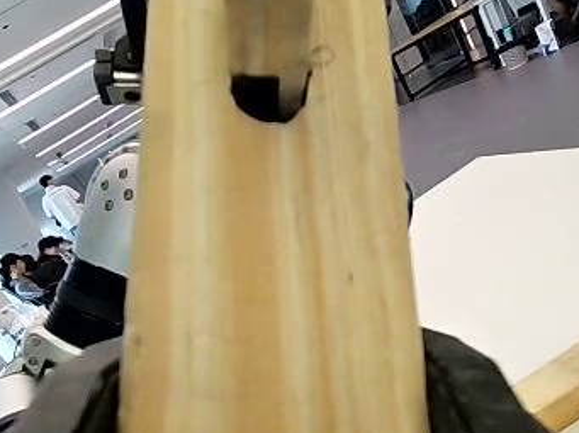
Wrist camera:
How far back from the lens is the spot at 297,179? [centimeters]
7.6 cm
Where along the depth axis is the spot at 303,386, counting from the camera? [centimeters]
6.6 cm
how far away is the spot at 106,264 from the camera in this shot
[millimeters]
238 mm
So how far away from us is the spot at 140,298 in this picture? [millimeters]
72 mm
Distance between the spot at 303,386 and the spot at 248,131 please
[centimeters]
3.7 cm
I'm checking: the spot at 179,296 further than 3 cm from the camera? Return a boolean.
true
